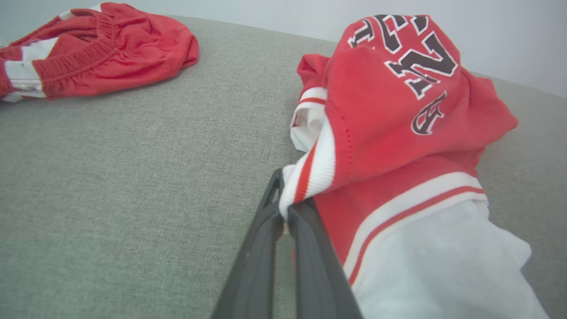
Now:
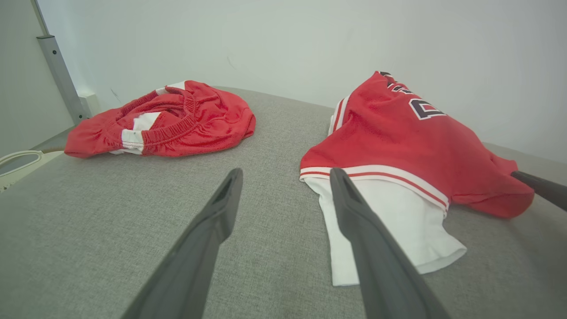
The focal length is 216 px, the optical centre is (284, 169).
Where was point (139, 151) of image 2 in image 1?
[40, 92]
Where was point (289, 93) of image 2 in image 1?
[244, 23]
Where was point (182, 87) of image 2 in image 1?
[98, 9]
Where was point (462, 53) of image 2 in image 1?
out of view
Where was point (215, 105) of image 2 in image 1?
[142, 29]
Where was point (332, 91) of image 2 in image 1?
[294, 18]
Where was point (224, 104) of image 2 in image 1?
[156, 29]
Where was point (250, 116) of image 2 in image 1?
[190, 38]
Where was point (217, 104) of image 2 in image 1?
[145, 28]
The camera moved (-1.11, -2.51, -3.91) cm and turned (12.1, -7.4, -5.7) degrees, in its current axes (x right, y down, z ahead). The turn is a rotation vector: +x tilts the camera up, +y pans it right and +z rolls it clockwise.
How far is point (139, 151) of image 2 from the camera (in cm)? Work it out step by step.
Match in image 1: (40, 92)
Lens distortion: too large to triangulate
Estimated depth ≈ 25.0 cm
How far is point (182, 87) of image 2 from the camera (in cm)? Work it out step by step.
Match in image 1: (98, 9)
Lens distortion: too large to triangulate
Estimated depth ≈ 39.6 cm
